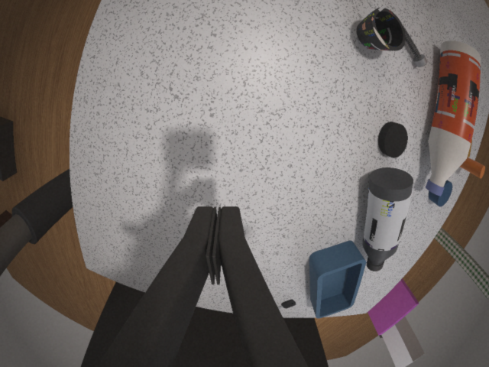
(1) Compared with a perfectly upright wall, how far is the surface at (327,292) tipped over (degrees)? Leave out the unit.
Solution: 90
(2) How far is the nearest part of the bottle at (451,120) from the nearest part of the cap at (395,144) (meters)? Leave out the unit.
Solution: 0.048
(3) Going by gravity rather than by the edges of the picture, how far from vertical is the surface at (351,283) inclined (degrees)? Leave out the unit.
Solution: 0
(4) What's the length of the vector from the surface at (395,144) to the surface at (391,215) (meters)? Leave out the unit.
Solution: 0.084
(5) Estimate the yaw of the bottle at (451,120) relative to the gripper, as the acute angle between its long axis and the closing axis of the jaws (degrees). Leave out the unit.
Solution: 83
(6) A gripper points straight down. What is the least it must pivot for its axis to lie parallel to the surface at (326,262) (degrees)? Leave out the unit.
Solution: 0
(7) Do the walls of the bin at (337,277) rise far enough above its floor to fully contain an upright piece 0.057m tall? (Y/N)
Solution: N
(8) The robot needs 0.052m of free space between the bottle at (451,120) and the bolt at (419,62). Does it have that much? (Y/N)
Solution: N
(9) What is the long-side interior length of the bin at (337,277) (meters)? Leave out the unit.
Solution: 0.136
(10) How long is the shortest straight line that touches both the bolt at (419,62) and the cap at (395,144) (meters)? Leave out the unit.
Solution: 0.086
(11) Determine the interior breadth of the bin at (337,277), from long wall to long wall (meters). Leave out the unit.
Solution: 0.061
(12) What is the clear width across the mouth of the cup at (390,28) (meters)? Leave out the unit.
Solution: 0.039
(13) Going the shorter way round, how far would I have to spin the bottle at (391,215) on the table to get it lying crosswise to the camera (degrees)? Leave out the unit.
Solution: 76
